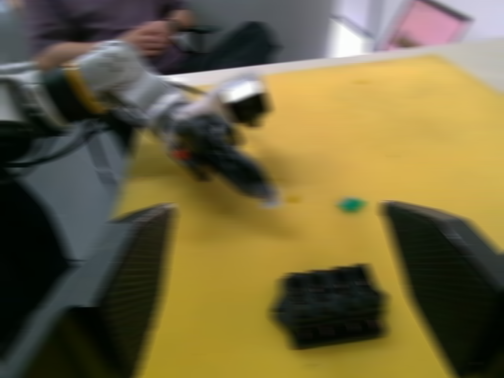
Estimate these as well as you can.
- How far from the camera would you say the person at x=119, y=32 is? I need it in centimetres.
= 99.1
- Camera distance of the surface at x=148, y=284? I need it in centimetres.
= 7.8
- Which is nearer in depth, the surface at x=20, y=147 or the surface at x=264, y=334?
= surface at x=264, y=334
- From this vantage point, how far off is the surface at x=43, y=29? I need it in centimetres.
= 90.6
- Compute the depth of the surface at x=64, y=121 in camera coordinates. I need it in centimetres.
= 31.5
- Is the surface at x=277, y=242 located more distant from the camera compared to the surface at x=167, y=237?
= Yes.
